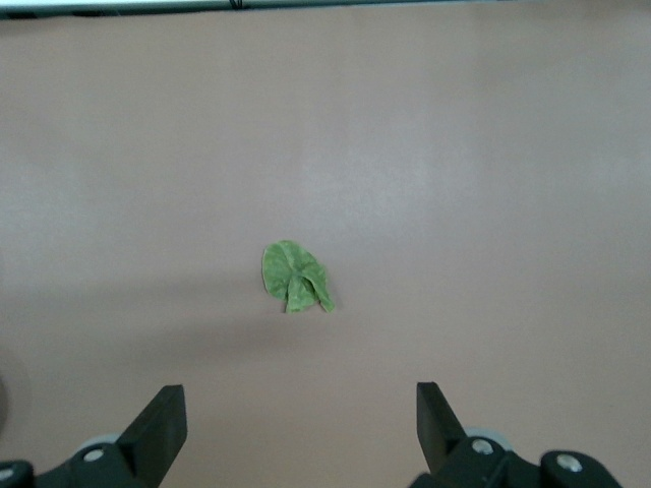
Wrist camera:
Q: How far away from the viewer does the spot at pixel <142, 331> sit? In m, please.
A: 0.61m
Q: The spot at pixel <600, 344> is how far from the camera? In m, please.
A: 0.65m
Q: Report the depth value at the spot at pixel <587, 128>. In m, please.
A: 0.63m
